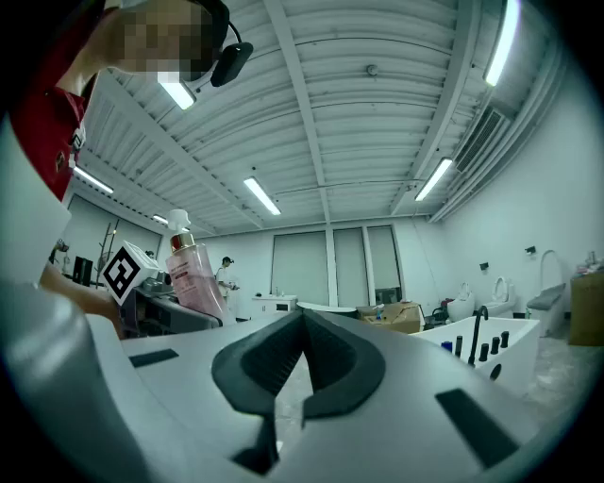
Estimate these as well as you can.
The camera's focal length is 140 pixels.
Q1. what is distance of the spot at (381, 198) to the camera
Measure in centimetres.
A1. 316.4 centimetres

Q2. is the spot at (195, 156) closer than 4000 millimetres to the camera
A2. yes

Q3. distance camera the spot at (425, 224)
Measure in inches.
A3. 132.9 inches

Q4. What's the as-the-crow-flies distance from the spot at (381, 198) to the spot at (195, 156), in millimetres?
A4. 3973 millimetres

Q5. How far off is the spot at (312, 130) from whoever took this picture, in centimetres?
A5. 153.0 centimetres

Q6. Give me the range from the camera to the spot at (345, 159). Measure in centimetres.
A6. 215.9 centimetres

